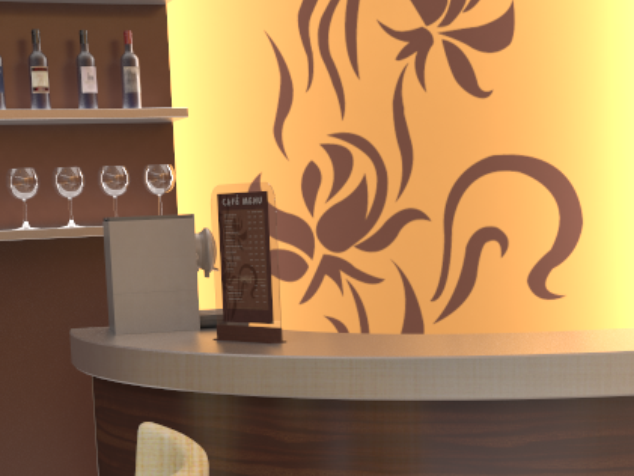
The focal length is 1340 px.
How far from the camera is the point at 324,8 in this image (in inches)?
241

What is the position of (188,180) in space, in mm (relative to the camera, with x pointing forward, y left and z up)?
(6042, 572, 256)

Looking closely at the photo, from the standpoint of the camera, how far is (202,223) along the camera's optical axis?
6.05 m

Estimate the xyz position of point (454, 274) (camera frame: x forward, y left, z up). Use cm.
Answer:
(623, -64, -17)

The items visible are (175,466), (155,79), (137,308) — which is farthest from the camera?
(155,79)

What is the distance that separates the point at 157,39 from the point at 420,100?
1.46 m

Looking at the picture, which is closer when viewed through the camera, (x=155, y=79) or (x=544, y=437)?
(x=544, y=437)

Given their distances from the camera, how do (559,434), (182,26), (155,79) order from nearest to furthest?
1. (559,434)
2. (155,79)
3. (182,26)

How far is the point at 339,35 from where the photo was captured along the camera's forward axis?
6.14m

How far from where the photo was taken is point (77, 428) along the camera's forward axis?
5.12 metres

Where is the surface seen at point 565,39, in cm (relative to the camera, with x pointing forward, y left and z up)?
(630, -116, 91)

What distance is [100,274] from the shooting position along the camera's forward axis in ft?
16.9

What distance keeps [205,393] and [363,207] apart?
290 centimetres

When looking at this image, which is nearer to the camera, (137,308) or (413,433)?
(413,433)

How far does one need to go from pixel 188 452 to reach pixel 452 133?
154 inches

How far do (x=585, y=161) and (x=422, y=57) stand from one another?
915 millimetres

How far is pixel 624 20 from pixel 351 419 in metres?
3.79

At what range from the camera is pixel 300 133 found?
6115 mm

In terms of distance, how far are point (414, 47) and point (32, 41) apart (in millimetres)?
1946

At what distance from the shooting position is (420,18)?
6.19 metres

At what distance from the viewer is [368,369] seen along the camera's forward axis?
303 cm

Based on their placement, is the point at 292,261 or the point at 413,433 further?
the point at 292,261

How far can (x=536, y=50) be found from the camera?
6277 mm
